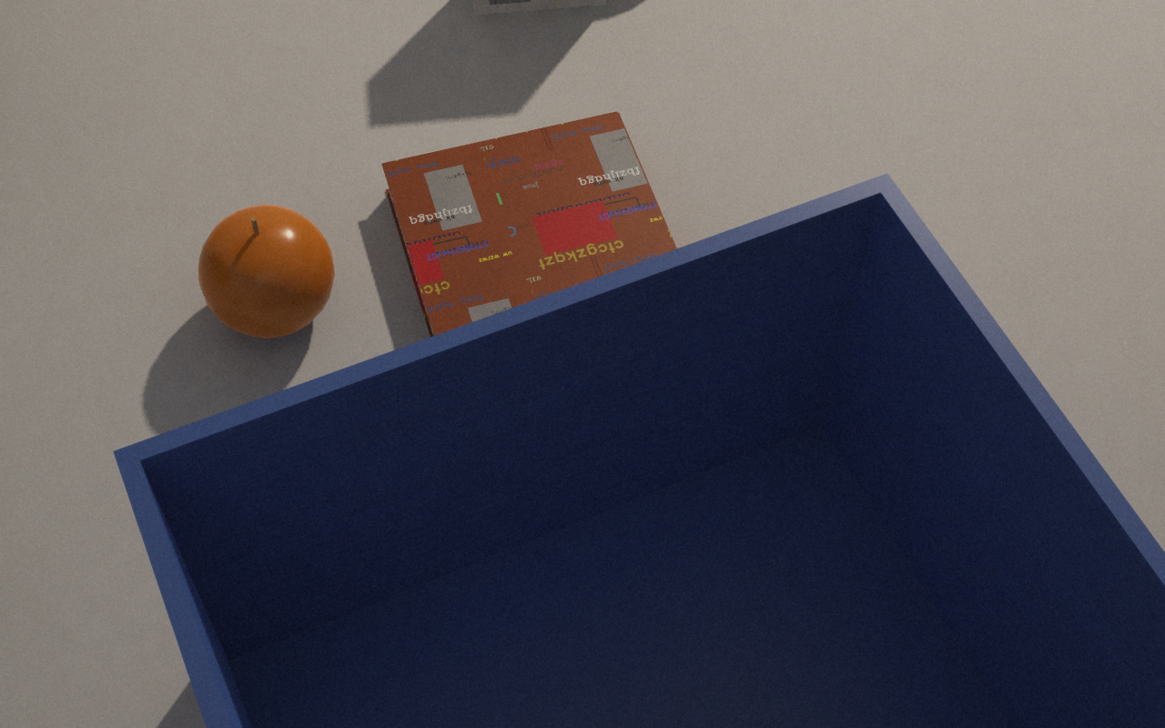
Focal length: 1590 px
What's the distance to pixel <32, 621> from the camera position (cm)? Just the number. Answer: 68.2
Please determine whether pixel <566, 144> is closer to the camera than pixel <847, 565>. True or false? Answer: False
Checking: how far is pixel <734, 329> from my camera right now (cm)? Just the number. Answer: 63.2
For pixel <601, 38> and pixel <829, 643>, how much farther from the camera is the first (cm)? Just the number. Answer: 20.3
From where this photo was taken, how far away is pixel <517, 461> (cm)? Just the number. Answer: 64.1
Length of the straight line joining pixel <32, 621> and pixel <517, 461> (cm)? Just the number. Answer: 22.5
